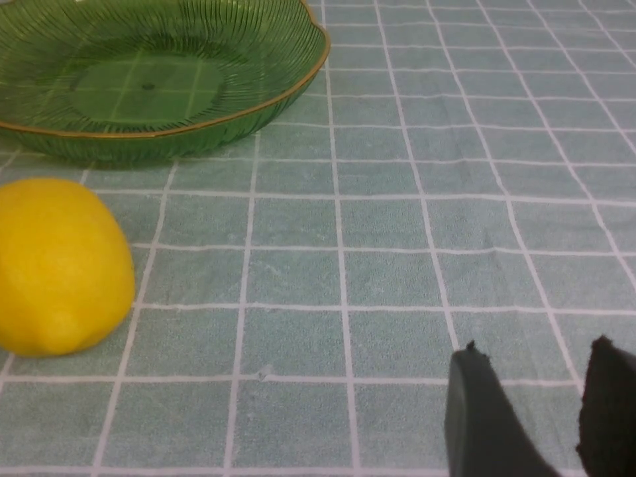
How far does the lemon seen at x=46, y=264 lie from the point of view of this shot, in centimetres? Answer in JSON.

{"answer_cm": 22.8}

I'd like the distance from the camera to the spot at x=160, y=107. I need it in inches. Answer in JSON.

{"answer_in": 16.4}

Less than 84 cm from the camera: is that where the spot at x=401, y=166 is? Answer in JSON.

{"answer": true}

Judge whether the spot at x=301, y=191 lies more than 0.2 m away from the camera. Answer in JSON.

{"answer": true}

